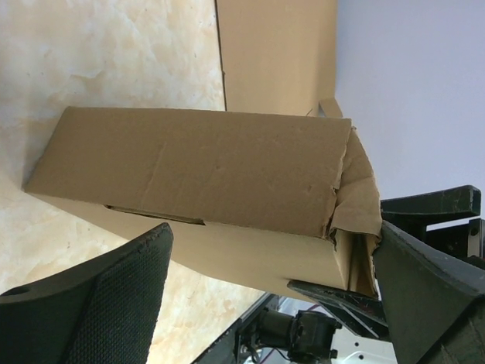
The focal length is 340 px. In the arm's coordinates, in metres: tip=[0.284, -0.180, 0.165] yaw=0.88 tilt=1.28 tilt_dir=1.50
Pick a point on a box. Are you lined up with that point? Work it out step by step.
Box: at (256, 181)
Spot straight below the gripper: (257, 227)
Error right in the image ≈ 0.010 m
Error up in the image ≈ 0.018 m
Image right, in the arm's axes = (cos(yaw), sin(yaw)) = (cos(0.88), sin(0.88)) = (0.637, 0.771)
Image up, in the arm's axes = (-sin(yaw), cos(yaw)) = (-0.771, 0.637)
Move = error right × image right + error up × image up = 0.010 × (0.637, 0.771) + 0.018 × (-0.771, 0.637) = (-0.008, 0.019) m
Target = tip + move = (0.284, -0.180) + (-0.008, 0.019) = (0.276, -0.161) m
Distance to move = √((-0.008)² + 0.019²) = 0.021 m
Lined up (within 0.02 m)? 0.021 ≥ 0.02, so no
